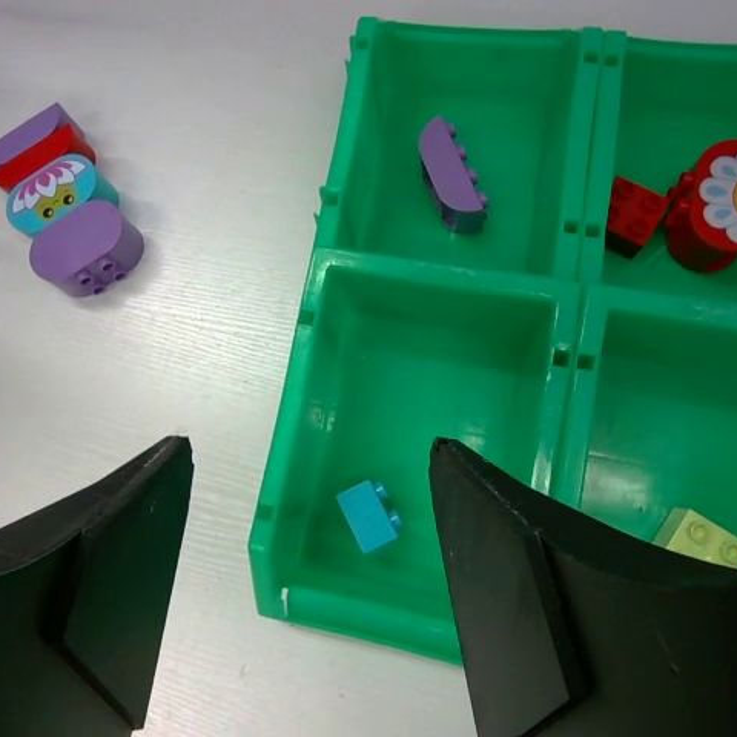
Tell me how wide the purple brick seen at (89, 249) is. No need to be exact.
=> 58 mm
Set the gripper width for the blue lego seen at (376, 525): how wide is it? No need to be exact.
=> 19 mm
